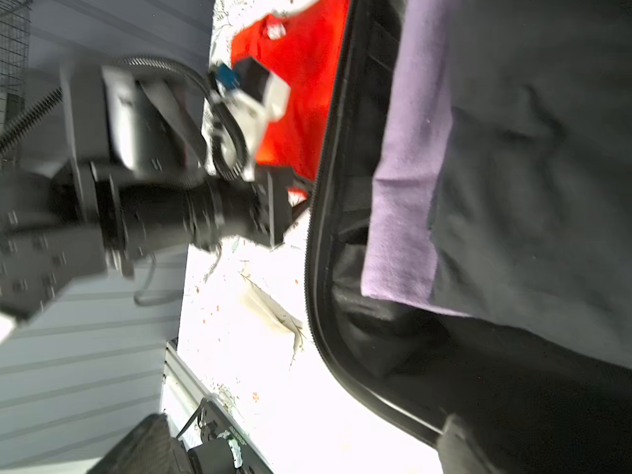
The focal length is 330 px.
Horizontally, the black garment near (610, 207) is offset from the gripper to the right.
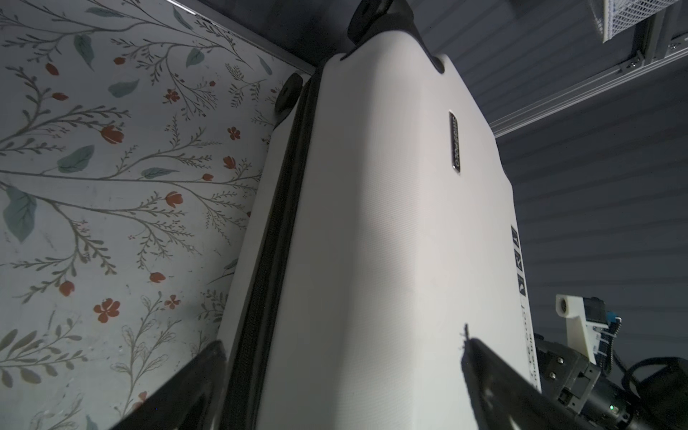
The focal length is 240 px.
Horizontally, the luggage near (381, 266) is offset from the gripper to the right.
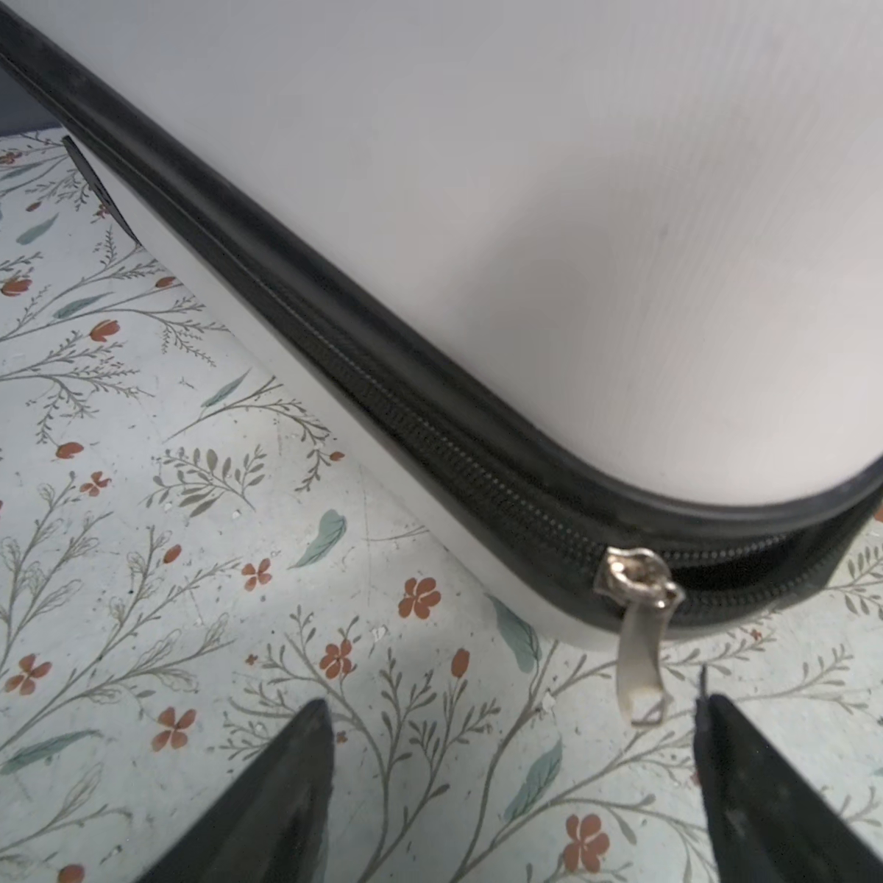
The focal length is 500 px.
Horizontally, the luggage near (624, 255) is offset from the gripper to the right.
